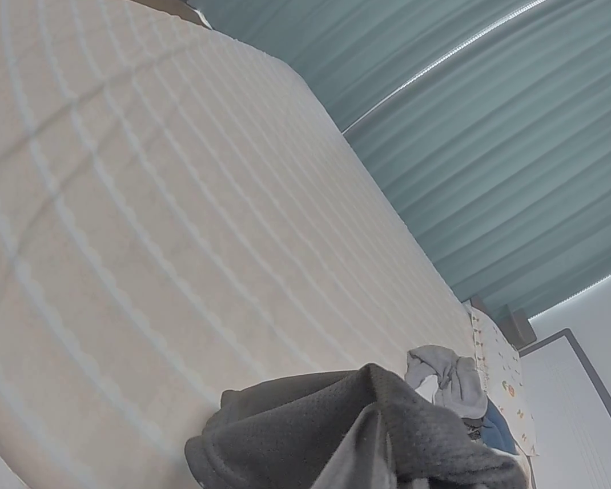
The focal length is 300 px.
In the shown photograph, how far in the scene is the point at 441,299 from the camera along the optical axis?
1.180m

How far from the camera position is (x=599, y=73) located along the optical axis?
37.60 inches

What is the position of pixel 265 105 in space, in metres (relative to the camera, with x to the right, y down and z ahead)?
(-0.136, -0.420, 0.886)

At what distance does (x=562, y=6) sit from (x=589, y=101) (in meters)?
0.578

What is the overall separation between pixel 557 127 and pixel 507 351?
1285 mm

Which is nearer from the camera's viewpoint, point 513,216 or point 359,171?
point 359,171

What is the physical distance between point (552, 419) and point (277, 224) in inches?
54.21

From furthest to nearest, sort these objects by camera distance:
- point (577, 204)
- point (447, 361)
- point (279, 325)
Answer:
point (577, 204) > point (447, 361) > point (279, 325)

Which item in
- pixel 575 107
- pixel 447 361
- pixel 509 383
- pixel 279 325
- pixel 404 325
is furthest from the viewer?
pixel 575 107

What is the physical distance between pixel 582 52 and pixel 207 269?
2.000 meters

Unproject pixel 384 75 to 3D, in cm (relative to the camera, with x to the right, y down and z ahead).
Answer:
(39.9, -97.3, 152.0)

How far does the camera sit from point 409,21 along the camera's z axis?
1.367 meters

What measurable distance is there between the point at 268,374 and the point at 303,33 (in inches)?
76.17

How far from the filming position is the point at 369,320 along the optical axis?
65.9cm

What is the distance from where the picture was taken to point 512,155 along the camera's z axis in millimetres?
1335

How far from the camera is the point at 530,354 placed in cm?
125.8

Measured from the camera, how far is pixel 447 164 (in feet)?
4.975

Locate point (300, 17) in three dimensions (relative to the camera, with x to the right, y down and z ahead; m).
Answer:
(-0.118, -1.403, 1.633)

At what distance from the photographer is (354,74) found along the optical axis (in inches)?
62.82

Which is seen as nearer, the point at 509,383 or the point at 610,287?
the point at 509,383

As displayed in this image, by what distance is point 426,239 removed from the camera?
170.8cm

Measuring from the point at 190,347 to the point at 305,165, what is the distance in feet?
2.112

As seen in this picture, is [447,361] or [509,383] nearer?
[447,361]
